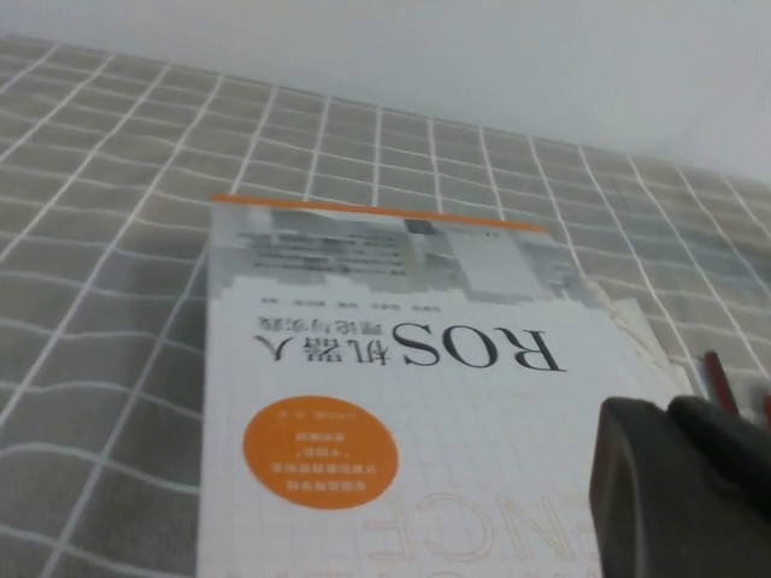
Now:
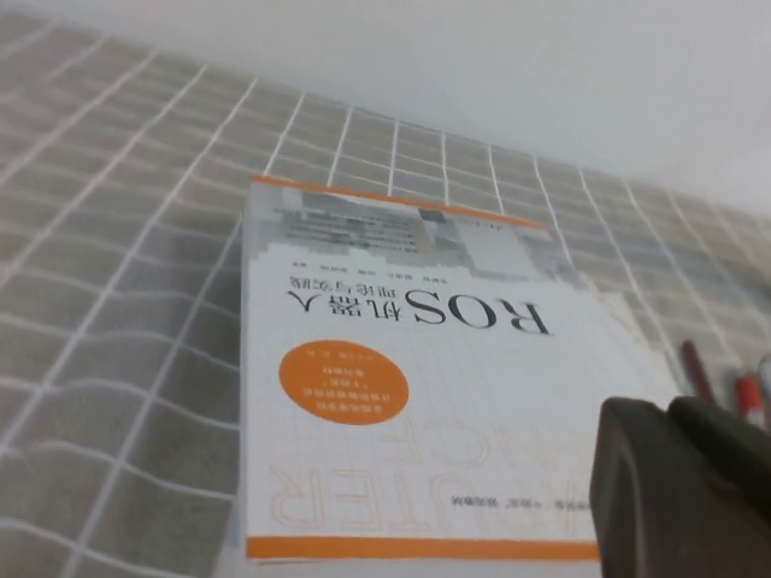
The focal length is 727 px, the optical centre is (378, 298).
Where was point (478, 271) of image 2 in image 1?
[475, 293]
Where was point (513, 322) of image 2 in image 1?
[518, 356]
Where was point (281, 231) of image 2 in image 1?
[248, 261]
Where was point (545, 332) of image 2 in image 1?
[554, 368]
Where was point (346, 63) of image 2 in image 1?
[324, 51]
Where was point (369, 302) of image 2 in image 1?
[350, 343]
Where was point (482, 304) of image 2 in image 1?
[481, 335]
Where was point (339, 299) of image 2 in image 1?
[315, 341]
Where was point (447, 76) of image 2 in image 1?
[433, 60]
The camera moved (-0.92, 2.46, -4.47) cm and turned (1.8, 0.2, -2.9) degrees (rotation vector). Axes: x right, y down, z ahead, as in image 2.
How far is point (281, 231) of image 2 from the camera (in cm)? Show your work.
In image 1: (248, 261)
Lens distortion: small
With the camera's turn undone = (248, 261) rotated by (-1.8, -0.2, 2.9) degrees = (247, 277)
Disparity in y = 277 - 231 = 46 px
Pixels from centre = 277 - 298 = -21 px
Depth = (focal length × move down - pixels from centre × move ahead) / disparity = (727 × 2.46 - (-21) × (-4.47)) / 46 = (1788.42 - 93.87) / 46 = 1694.55 / 46 = 36.8 cm
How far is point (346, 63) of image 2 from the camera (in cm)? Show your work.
In image 1: (324, 51)
Lens distortion: small
With the camera's turn undone = (324, 51) rotated by (-1.8, -0.2, 2.9) degrees = (334, 74)
Disparity in x = 334 - 346 = -12 px
Pixels from centre = 334 - 378 = -44 px
Depth = (focal length × move right - pixels from centre × move ahead) / disparity = (727 × (-0.92) - (-44) × (-4.47)) / (-12) = (-668.84 - 196.68) / (-12) = -865.52 / (-12) = 72.1 cm
